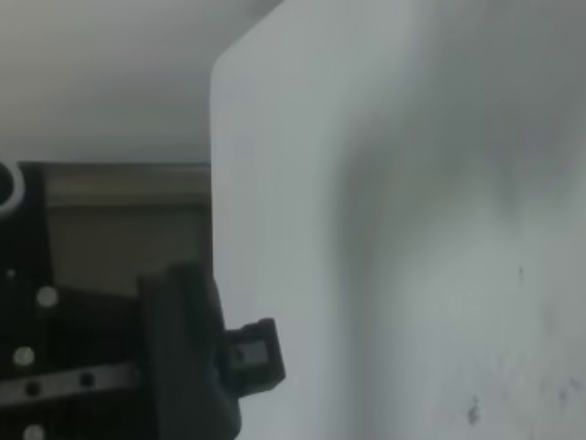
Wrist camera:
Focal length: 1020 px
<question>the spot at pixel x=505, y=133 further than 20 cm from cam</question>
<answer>Yes.</answer>
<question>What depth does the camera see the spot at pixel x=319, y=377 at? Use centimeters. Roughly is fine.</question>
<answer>Roughly 60 cm.</answer>
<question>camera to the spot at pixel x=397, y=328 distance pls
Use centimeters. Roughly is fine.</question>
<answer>Roughly 49 cm.</answer>
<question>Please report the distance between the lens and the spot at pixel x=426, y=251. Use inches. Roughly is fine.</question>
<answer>Roughly 18 in.</answer>
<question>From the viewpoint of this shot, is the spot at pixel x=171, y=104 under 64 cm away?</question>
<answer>No.</answer>
